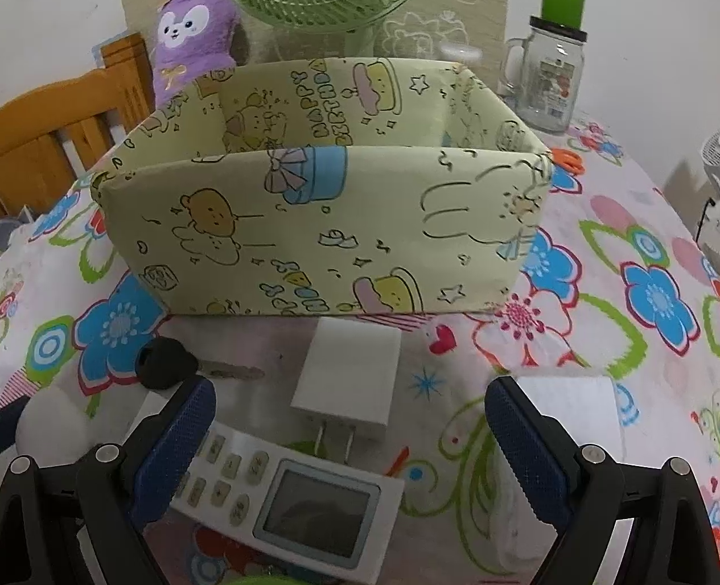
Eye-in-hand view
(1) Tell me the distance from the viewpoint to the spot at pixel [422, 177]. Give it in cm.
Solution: 11.7 cm
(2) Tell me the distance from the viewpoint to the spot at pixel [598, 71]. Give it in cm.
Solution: 39.3 cm
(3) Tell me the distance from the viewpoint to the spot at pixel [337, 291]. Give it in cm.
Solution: 16.7 cm
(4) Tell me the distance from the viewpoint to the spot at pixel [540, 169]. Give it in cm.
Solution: 11.6 cm
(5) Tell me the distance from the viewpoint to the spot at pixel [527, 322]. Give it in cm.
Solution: 18.5 cm
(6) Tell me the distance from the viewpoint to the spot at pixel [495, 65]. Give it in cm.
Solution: 42.4 cm
